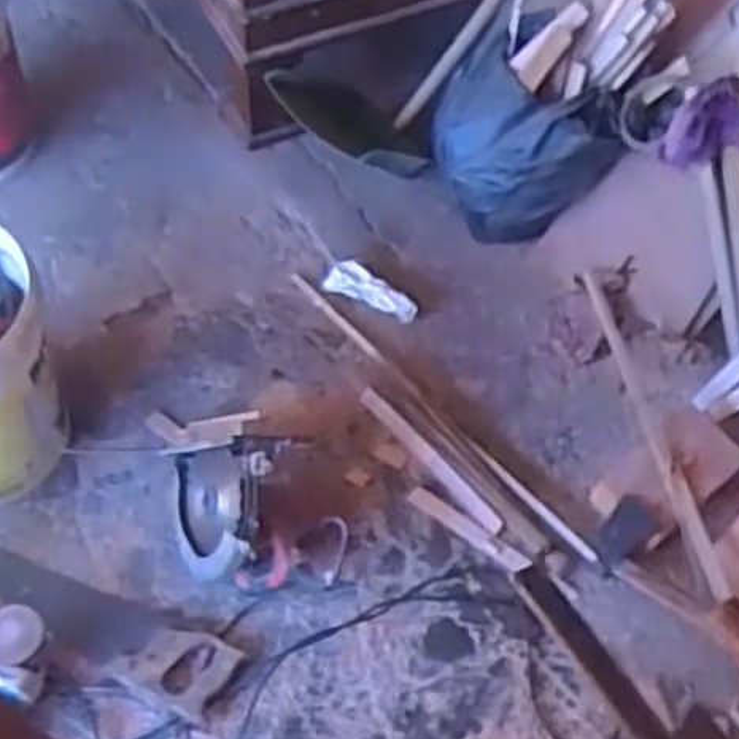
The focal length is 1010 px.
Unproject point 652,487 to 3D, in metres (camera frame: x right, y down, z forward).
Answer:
(0.424, 0.177, 1.517)

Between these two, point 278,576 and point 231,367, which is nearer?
point 278,576

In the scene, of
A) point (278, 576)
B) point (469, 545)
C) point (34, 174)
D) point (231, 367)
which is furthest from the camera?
point (34, 174)

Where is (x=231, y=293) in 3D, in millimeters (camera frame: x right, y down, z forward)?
(-245, -134, 1797)

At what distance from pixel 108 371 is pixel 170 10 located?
922 mm

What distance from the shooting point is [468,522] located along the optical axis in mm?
1555

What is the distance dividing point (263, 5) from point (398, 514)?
0.899 metres

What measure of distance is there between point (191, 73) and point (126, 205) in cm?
35.4

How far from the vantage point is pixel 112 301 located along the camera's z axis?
5.710 feet

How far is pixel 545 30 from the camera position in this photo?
1.770 meters

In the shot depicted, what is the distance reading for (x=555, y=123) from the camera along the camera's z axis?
176.1 cm

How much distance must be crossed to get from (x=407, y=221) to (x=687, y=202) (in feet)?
1.679

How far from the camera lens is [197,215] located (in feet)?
6.229

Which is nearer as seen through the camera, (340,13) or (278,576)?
(278,576)

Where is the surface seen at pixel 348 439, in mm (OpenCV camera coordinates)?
(-34, 114, 1637)

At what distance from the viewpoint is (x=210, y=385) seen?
1690mm

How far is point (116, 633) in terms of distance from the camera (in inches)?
55.92

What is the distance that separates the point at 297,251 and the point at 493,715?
0.891 m

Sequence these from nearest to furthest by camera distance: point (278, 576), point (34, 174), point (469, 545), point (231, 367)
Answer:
point (278, 576)
point (469, 545)
point (231, 367)
point (34, 174)

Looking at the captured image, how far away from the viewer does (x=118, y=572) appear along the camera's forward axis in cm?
148.1

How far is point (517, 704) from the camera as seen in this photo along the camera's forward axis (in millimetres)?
1403

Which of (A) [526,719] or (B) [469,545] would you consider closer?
(A) [526,719]

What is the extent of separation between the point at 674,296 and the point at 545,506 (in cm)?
45.5
